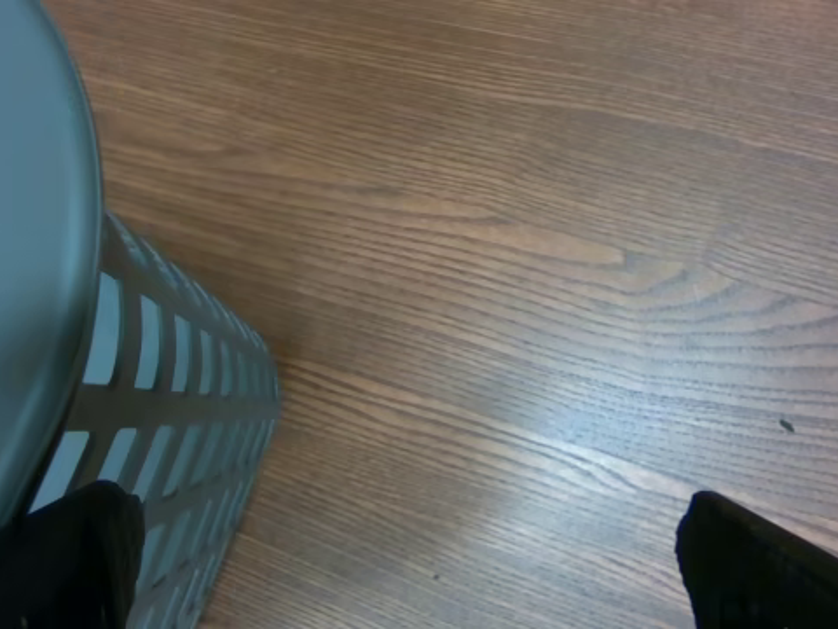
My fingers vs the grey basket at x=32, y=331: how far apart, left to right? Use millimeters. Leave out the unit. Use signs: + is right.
-52
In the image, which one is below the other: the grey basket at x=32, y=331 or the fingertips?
the fingertips
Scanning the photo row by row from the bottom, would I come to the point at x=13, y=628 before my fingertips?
yes
